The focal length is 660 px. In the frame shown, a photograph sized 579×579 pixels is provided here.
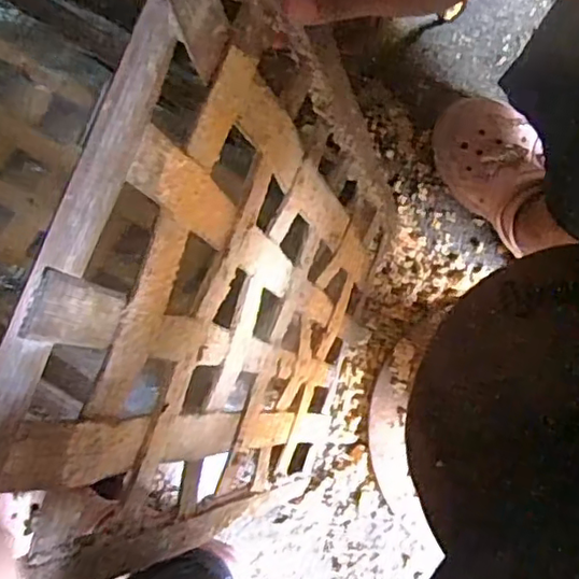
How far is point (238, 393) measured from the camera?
0.461 metres

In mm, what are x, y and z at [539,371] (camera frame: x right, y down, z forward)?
(176, 58, 457)

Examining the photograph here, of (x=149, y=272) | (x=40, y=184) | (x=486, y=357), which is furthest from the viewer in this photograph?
(x=40, y=184)

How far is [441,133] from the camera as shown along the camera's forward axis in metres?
0.713

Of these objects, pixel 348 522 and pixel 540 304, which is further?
pixel 348 522

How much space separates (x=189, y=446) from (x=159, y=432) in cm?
4.8

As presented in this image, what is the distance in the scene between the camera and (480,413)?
46.0 cm

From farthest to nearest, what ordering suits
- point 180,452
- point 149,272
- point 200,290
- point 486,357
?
point 486,357 → point 180,452 → point 200,290 → point 149,272

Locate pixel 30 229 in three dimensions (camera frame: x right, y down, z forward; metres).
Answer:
(-0.269, -0.062, 0.694)

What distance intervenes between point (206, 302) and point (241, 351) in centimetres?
8.6

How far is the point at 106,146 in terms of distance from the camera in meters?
0.234

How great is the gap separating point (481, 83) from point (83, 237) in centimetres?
64.1

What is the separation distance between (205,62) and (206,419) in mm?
227

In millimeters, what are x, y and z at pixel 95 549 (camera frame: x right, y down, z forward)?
(-95, 128, 328)

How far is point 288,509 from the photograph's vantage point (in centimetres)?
71.9

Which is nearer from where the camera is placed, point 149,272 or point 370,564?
point 149,272

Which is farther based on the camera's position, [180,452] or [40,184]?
[40,184]

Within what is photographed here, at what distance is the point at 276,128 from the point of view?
369 millimetres

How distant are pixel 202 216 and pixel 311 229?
181 mm

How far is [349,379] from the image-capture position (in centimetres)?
73.0

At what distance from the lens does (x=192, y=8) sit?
25.5cm

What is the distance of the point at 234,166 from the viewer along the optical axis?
0.346 metres

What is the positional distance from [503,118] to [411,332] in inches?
10.01
